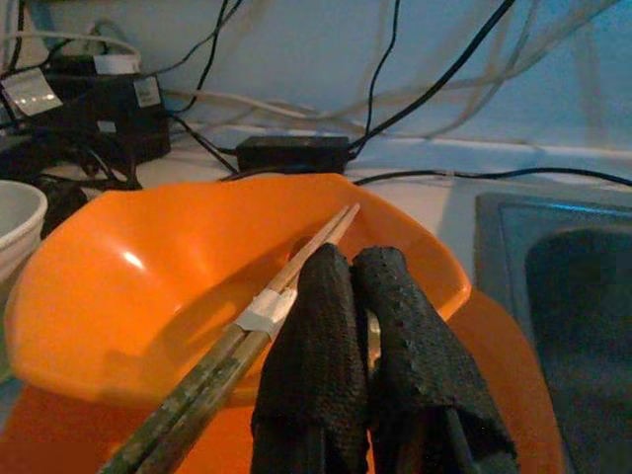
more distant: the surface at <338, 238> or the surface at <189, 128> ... the surface at <189, 128>
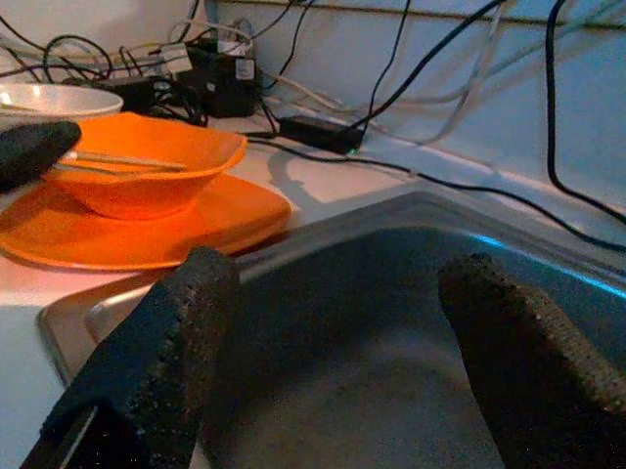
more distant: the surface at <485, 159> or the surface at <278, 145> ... the surface at <278, 145>
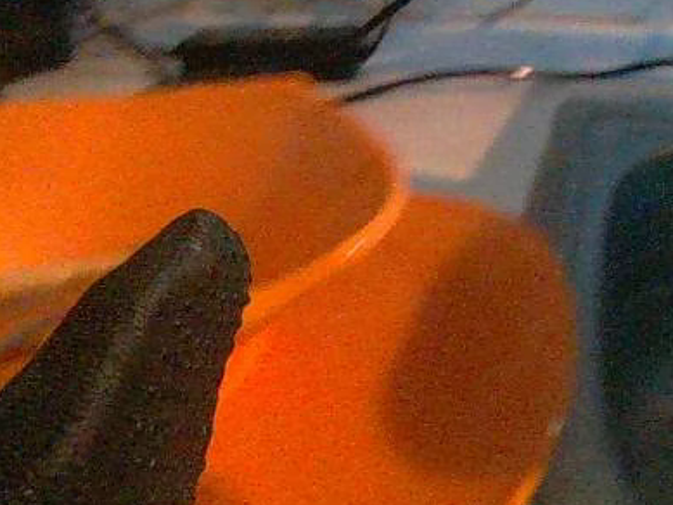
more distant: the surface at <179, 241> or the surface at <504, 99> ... the surface at <504, 99>
